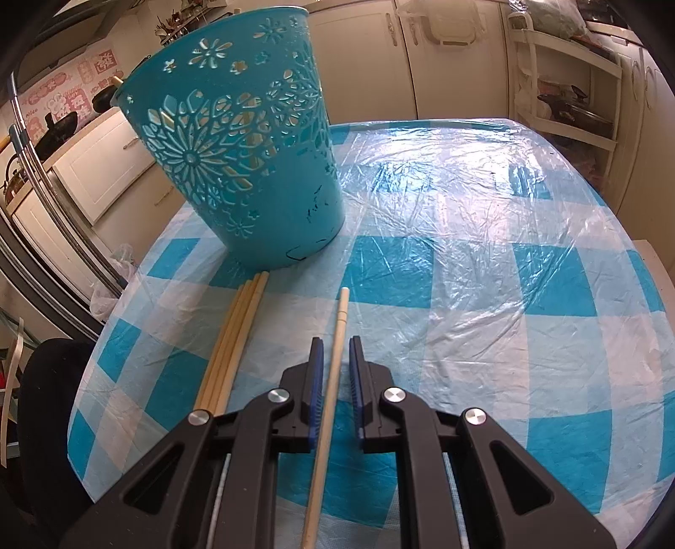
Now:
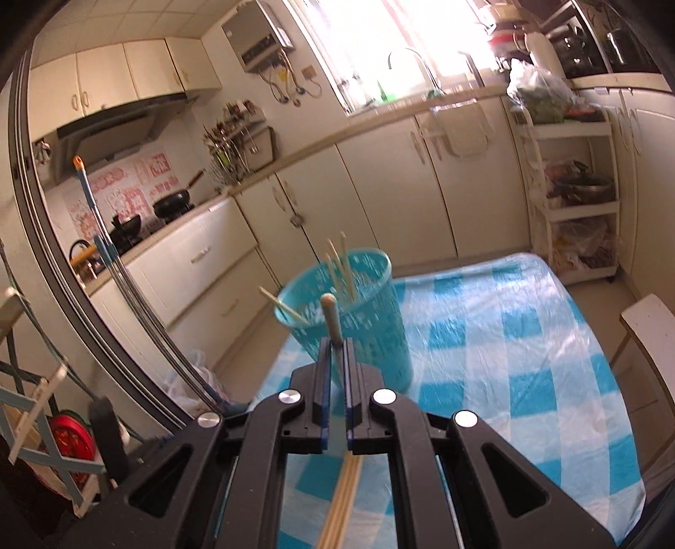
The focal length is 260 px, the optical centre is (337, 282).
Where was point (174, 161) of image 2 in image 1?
[121, 56]
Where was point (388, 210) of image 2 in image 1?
[346, 89]
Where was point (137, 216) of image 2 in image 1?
[73, 113]
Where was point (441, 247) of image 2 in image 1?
hidden
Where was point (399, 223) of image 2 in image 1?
[357, 103]
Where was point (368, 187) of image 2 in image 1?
[326, 63]
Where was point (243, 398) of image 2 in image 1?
hidden
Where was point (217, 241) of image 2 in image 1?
hidden
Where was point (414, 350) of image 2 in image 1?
[349, 192]
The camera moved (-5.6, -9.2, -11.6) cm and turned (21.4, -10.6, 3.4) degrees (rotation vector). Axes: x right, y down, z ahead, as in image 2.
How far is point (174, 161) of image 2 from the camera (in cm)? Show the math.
Same point in image 1: (121, 56)
Lens distortion: too large to triangulate
Estimated depth ≈ 154.2 cm
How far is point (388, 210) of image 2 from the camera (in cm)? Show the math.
Same point in image 1: (346, 89)
Lens distortion: too large to triangulate
Estimated depth ≈ 112.6 cm
